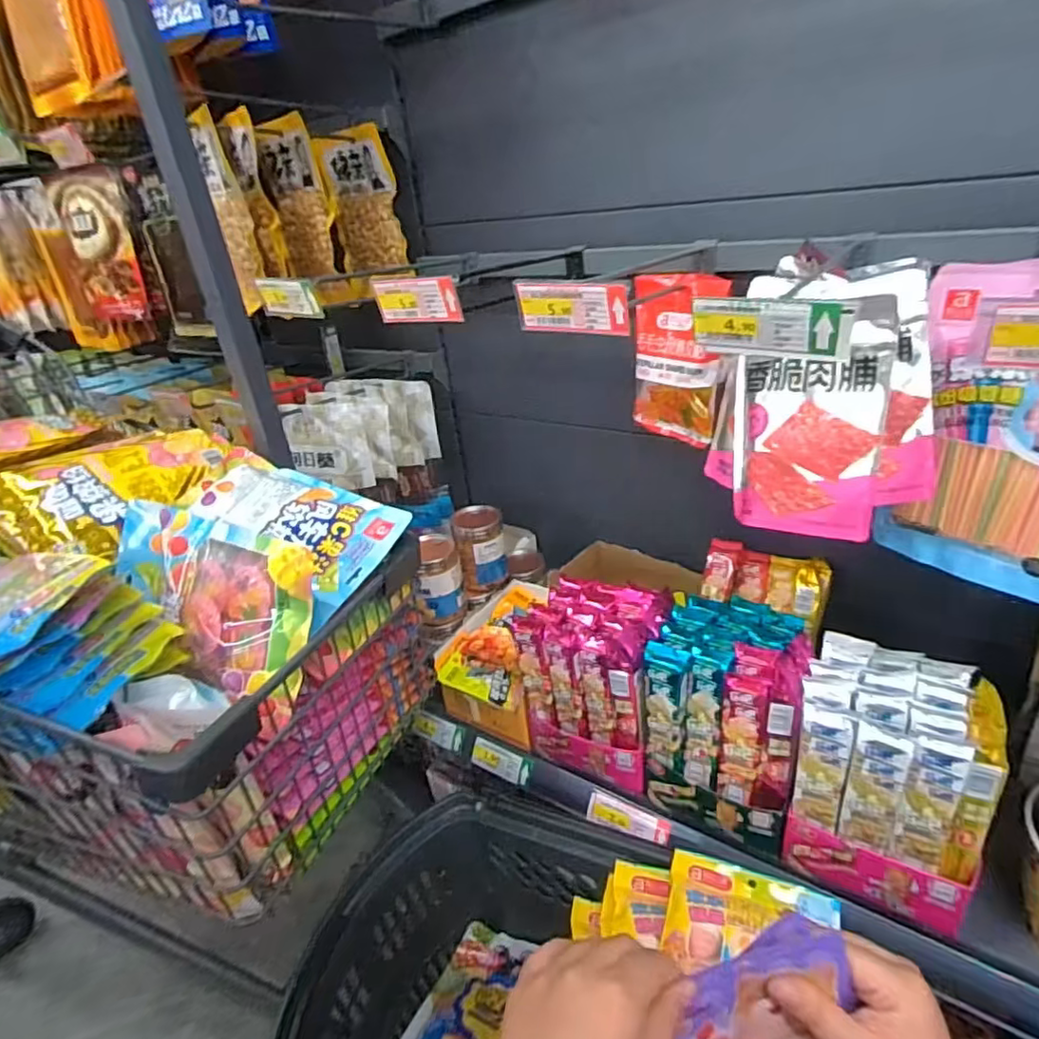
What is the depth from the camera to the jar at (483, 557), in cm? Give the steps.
Edges: (472, 505), (489, 596)
Physical size across the view ≈ 14.5 cm
Size in pixels = sqrt((489 - 472)^2 + (596 - 505)^2) = 93 px
Focal length ≈ 610 px
Distance = focal length * physical size / size in pixels = 610 * 14.5 / 93 = 95.1 cm
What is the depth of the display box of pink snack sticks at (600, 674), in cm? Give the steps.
Edges: (591, 581), (591, 777)
Physical size across the view ≈ 24.3 cm
Size in pixels = 777 - 581 = 196 px
Distance = focal length * physical size / size in pixels = 610 * 24.3 / 196 = 75.6 cm
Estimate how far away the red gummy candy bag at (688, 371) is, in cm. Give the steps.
Edges: (690, 273), (690, 446)
Physical size across the view ≈ 20.0 cm
Size in pixels = 446 - 273 = 173 px
Distance = focal length * physical size / size in pixels = 610 * 20.0 / 173 = 70.5 cm
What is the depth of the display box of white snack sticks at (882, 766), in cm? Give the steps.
Edges: (920, 653), (858, 900)
Physical size across the view ≈ 25.2 cm
Size in pixels = sqrt((920 - 858)^2 + (900 - 653)^2) = 255 px
Distance = focal length * physical size / size in pixels = 610 * 25.2 / 255 = 60.3 cm
